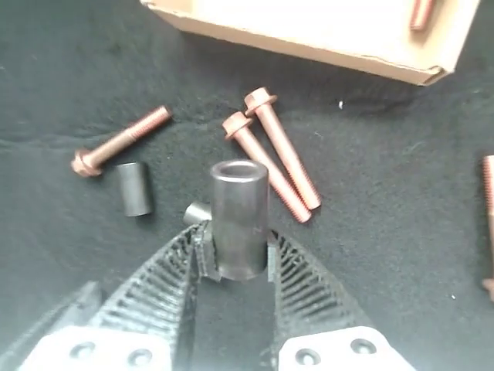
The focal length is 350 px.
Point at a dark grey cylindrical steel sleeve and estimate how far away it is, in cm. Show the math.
Pixel: (239, 205)
Edge pixels: (239, 160), (239, 280)
Size in the image = 280 - 160 = 120 px
True size ≈ 4.3 cm
Distance from the camera = focal length * true size / size in the image = 350 * 4.3 / 120 = 12.5 cm
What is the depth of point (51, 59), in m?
0.256
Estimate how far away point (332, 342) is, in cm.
7.8
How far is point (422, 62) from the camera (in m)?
0.183
